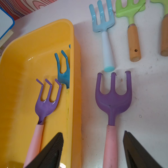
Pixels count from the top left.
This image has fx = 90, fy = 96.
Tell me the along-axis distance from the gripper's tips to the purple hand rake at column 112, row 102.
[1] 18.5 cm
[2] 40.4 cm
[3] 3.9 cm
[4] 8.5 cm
4
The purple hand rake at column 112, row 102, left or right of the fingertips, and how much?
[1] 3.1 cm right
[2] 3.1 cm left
1
